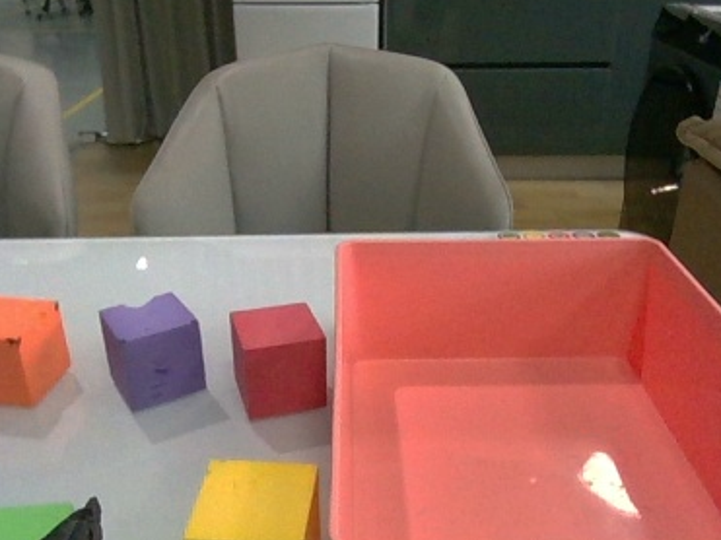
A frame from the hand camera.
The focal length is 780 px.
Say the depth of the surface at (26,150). 102.1 centimeters
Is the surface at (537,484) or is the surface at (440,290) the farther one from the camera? the surface at (440,290)
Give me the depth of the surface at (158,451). 52.8 centimeters
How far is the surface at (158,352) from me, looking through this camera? 55.9 centimeters
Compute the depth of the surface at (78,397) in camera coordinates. 58.7 centimeters
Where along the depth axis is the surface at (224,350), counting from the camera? 65.4 centimeters
